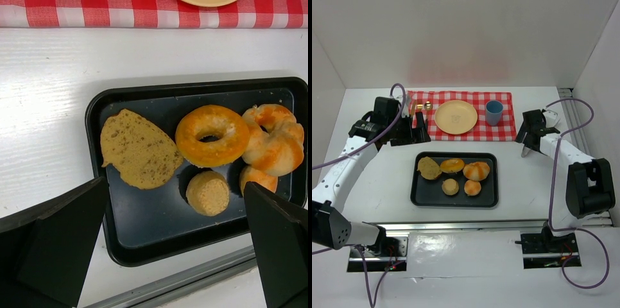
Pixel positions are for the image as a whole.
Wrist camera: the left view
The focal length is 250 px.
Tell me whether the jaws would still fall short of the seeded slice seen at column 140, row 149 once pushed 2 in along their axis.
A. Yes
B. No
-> A. Yes
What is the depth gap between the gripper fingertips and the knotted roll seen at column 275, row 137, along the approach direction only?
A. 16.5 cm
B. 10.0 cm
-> A. 16.5 cm
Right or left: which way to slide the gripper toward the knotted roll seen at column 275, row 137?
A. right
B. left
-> A. right
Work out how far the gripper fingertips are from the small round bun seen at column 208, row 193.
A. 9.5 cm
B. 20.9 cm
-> B. 20.9 cm
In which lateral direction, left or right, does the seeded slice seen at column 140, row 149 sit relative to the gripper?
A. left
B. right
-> A. left
